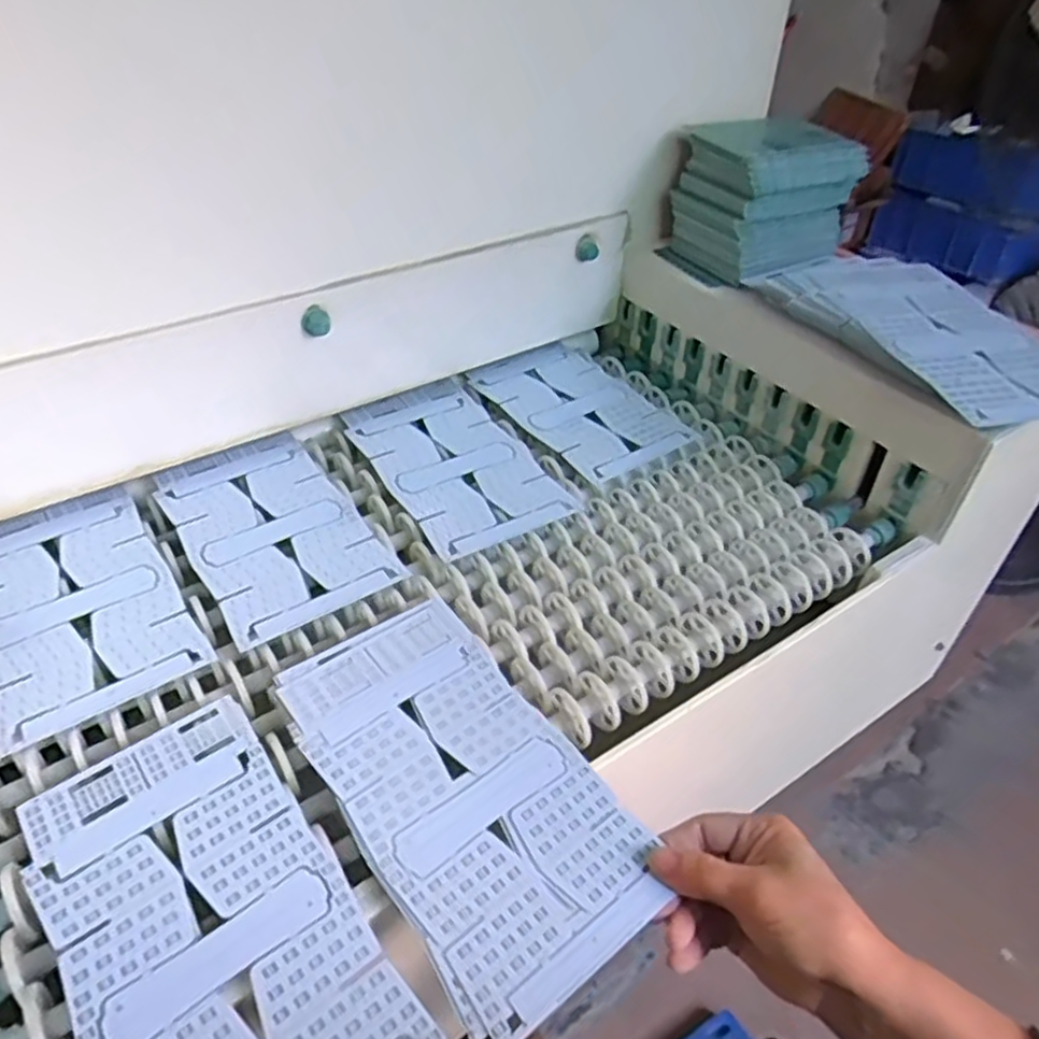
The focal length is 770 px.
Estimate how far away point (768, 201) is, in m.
0.717
